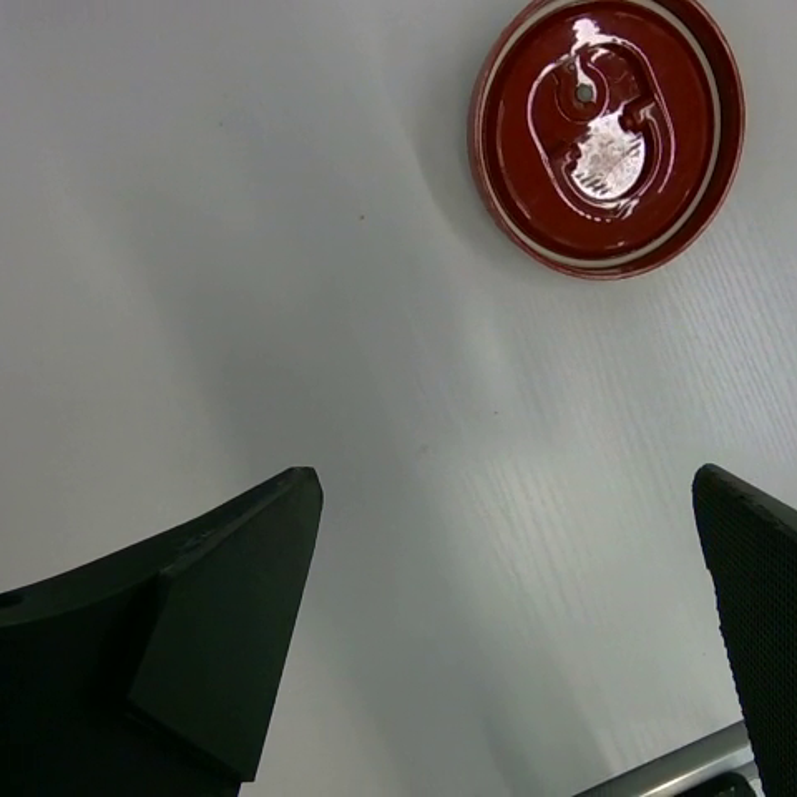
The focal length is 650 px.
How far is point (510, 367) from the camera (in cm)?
29.8
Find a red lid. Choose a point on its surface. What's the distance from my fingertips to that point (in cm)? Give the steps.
Where the fingertips would meet: pixel (500, 483), depth ≈ 14.9 cm
Red lid: pixel (608, 107), depth ≈ 26.6 cm
Forward = object depth - fingertip depth = 26.6 - 14.9 = 11.7 cm
Right of the fingertips ≈ 4.5 cm
Down from the fingertips ≈ -14.0 cm
Total distance = √(forward² + right² + down²) = √(11.7² + 4.5² + (-14.0)²) = 18.8 cm
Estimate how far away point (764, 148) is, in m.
0.30
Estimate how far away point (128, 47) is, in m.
0.27
